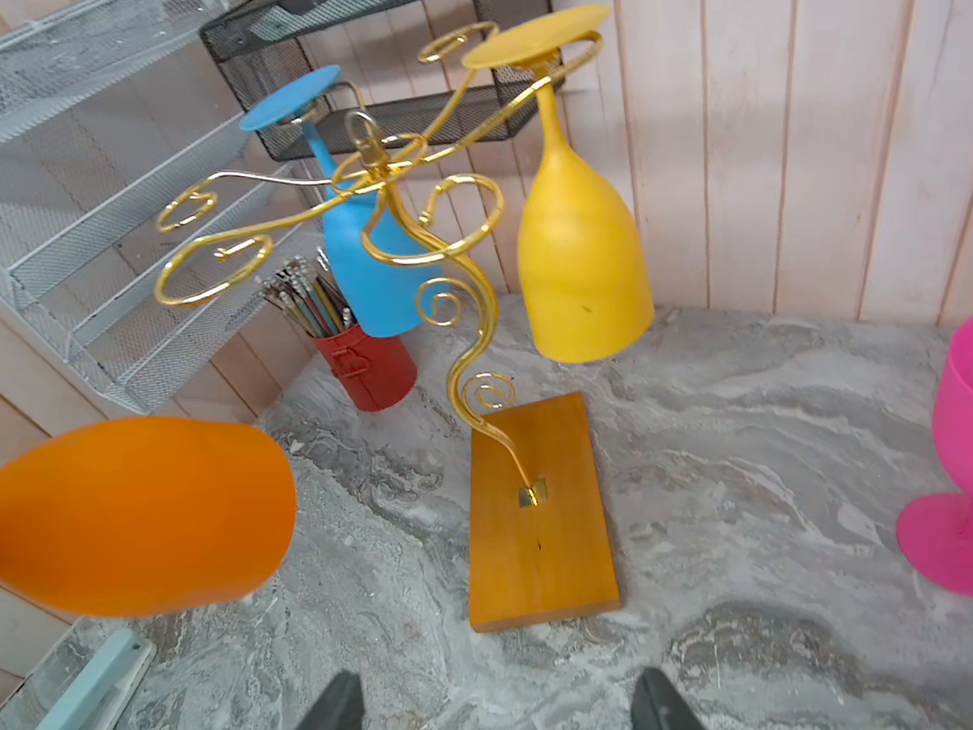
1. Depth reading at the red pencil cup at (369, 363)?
0.62 meters
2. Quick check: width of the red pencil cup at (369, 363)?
0.08 meters
